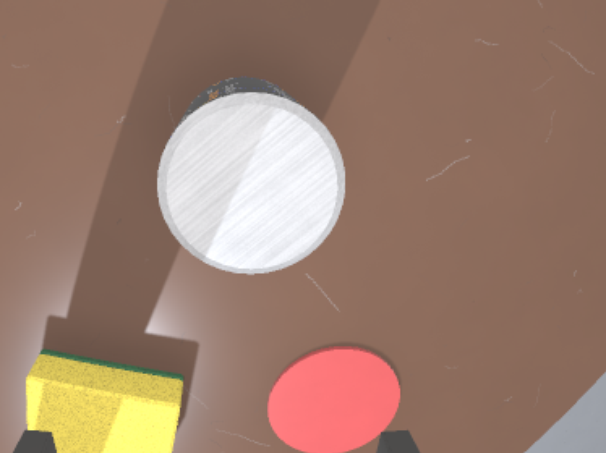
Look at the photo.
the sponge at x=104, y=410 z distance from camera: 31 cm.
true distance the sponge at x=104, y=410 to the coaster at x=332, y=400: 16 cm.
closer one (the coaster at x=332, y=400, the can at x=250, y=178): The can.
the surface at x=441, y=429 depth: 40 cm.
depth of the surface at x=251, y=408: 37 cm.
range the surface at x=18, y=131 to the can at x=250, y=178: 17 cm.
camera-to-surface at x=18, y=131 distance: 29 cm.
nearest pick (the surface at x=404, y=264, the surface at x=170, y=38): The surface at x=170, y=38.
